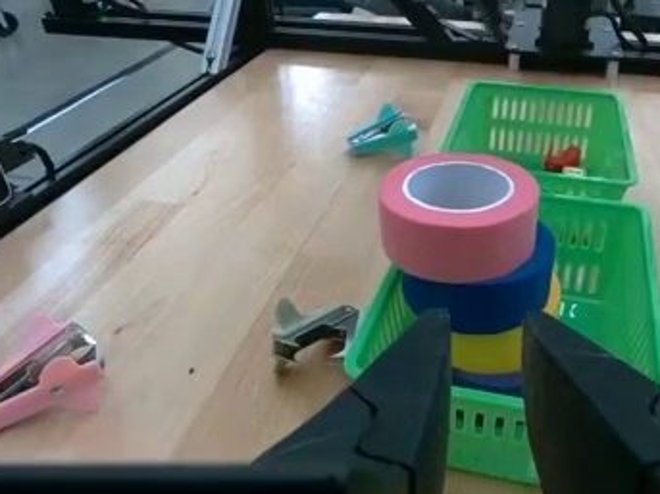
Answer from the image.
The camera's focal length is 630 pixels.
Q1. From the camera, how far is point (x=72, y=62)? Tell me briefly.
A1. 356.4cm, roughly.

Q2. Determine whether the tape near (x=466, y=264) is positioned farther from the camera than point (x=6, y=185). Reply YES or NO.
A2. NO

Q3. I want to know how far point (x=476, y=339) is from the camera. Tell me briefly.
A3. That's 22.9cm.

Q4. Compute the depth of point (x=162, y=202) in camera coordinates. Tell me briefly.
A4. The camera is 44.7cm from point (x=162, y=202).

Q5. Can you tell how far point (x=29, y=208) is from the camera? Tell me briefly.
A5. 45.3cm, roughly.

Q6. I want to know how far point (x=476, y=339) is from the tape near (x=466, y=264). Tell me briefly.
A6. Around 3.3cm, point to point.

